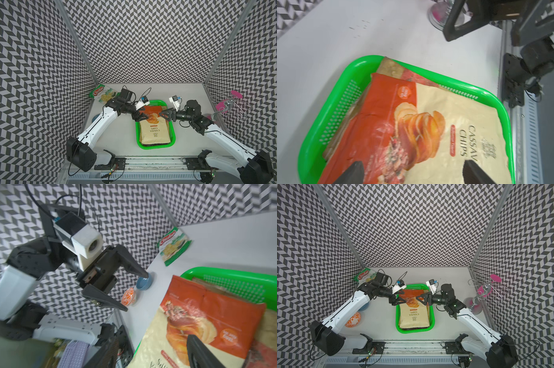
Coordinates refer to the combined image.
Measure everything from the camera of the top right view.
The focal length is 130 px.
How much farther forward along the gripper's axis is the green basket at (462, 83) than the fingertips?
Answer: Roughly 212 mm
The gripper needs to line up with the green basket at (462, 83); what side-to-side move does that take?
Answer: Right 137 mm
